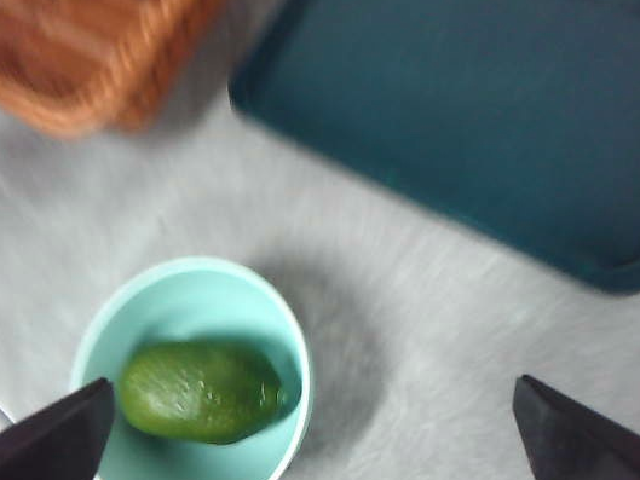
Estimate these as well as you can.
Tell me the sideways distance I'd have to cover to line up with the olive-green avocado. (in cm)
left 5.1cm
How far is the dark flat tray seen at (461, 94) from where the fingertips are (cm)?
approx. 23.0cm
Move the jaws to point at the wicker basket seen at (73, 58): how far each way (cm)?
left 17.1cm, then up 6.7cm
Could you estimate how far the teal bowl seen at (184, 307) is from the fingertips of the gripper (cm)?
approx. 18.1cm
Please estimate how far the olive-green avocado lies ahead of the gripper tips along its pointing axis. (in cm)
approx. 10.7cm
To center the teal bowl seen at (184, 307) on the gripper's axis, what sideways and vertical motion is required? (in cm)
left 6.9cm, then down 5.5cm
